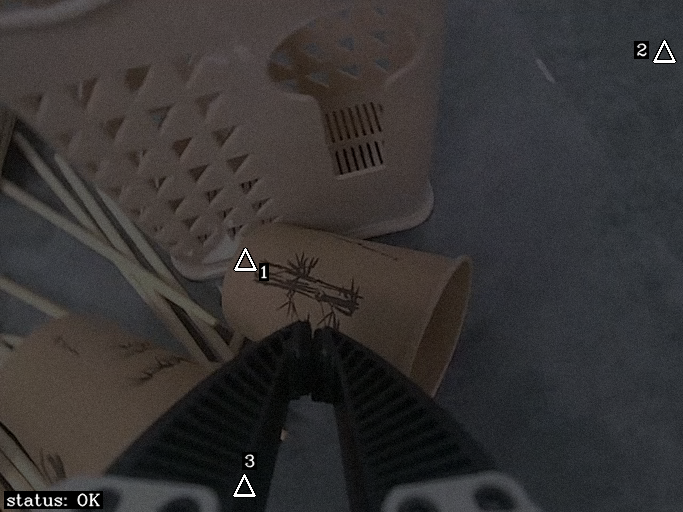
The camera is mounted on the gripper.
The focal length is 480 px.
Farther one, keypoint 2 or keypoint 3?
keypoint 2

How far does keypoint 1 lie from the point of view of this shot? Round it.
about 7 inches

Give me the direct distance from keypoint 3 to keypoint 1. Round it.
about 5 inches

